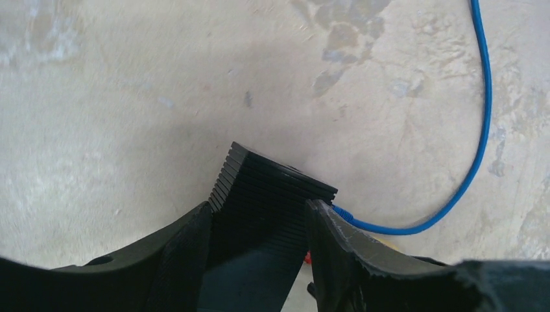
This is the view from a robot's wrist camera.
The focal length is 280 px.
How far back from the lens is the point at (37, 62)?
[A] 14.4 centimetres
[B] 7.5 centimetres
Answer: A
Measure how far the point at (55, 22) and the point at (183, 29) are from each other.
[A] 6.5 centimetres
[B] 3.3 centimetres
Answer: A
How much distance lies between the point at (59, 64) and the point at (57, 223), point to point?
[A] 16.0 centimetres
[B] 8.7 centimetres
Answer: B
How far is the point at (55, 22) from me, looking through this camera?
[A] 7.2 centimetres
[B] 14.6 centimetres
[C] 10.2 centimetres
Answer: B
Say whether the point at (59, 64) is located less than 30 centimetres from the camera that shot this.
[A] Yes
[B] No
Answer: A
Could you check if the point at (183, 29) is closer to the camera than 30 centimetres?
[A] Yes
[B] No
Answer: A
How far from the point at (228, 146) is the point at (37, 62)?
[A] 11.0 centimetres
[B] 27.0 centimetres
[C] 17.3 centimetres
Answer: A
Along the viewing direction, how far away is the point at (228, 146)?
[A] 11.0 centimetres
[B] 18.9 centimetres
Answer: B
